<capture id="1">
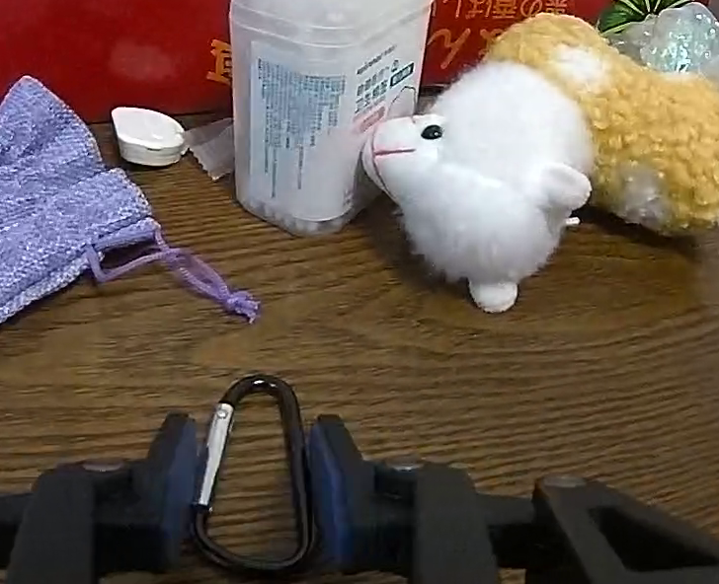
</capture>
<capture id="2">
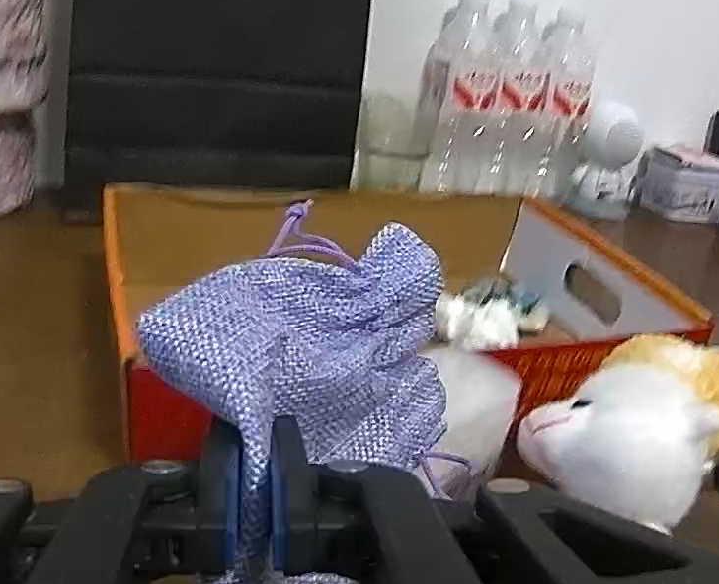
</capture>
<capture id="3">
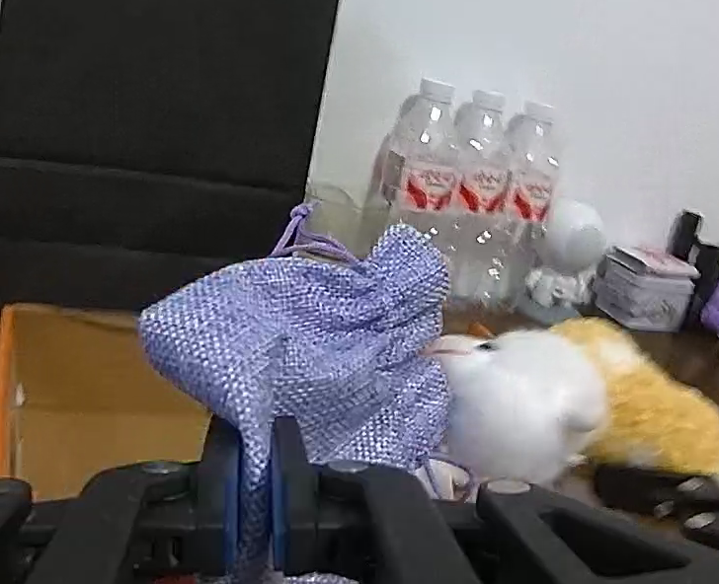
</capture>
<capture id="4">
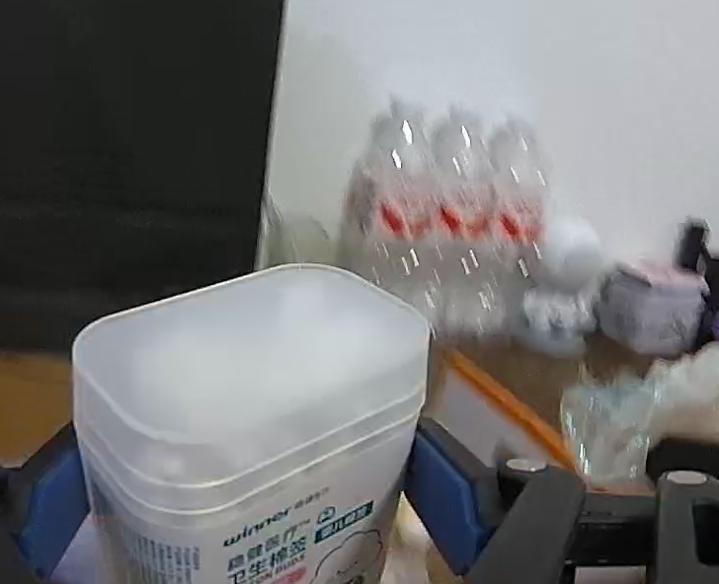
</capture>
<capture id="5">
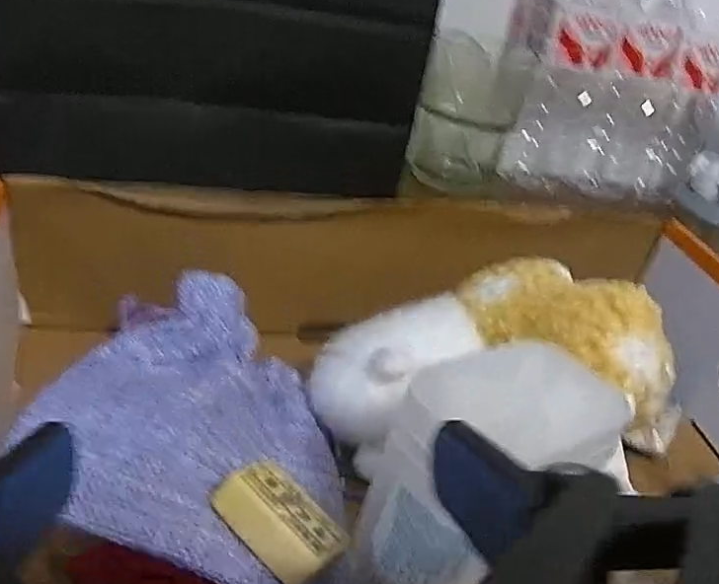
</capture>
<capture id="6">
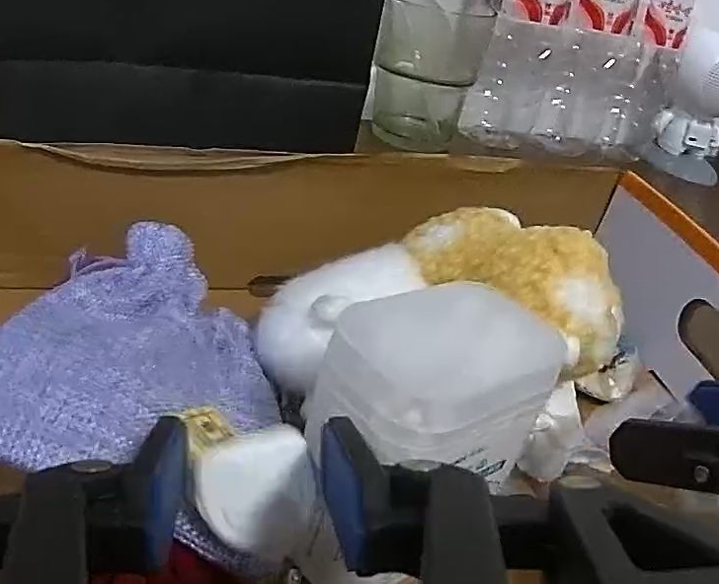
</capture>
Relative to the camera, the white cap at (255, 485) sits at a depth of 0.169 m.
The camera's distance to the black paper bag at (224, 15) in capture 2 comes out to 0.579 m.
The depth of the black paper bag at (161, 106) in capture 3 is 0.526 m.
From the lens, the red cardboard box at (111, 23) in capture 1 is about 0.245 m away.
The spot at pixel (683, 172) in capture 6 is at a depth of 0.621 m.
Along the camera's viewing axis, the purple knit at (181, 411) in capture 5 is 0.199 m out.
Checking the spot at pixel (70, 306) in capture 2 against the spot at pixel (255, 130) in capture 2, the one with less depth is the spot at pixel (70, 306) in capture 2.
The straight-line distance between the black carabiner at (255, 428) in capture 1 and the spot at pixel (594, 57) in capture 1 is 0.162 m.
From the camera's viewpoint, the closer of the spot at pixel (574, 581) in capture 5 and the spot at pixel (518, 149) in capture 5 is the spot at pixel (574, 581) in capture 5.
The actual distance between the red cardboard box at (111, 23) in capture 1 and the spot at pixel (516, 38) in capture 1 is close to 0.145 m.
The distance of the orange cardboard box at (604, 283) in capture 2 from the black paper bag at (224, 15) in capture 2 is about 0.371 m.
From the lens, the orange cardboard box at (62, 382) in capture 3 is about 0.433 m away.
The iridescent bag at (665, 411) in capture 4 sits 0.218 m from the camera.
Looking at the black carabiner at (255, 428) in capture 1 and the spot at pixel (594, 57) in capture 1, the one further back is the spot at pixel (594, 57) in capture 1.
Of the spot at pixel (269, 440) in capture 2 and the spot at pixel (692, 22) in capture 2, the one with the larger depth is the spot at pixel (692, 22) in capture 2.
